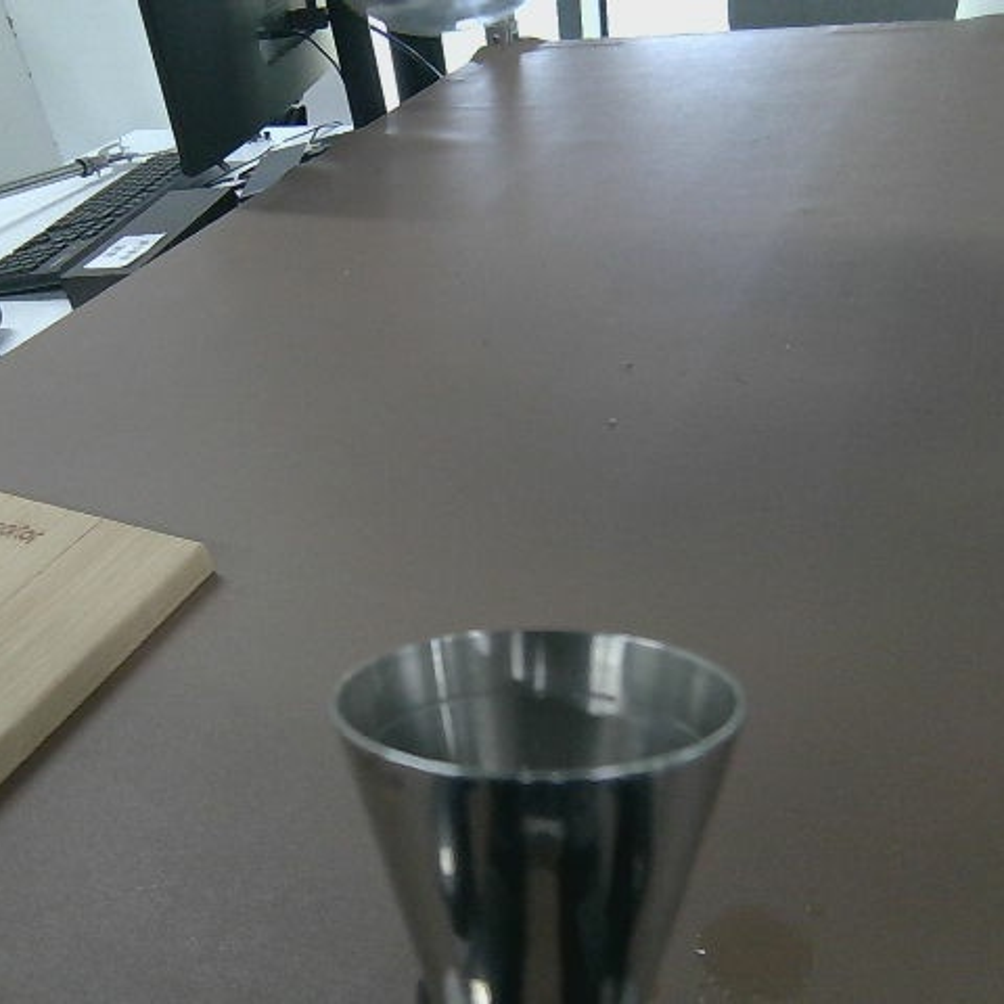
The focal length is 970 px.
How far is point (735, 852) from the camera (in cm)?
29.7
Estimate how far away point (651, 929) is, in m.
0.108
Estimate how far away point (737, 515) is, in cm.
42.5
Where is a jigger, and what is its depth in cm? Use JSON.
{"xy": [496, 741], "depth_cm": 13.3}
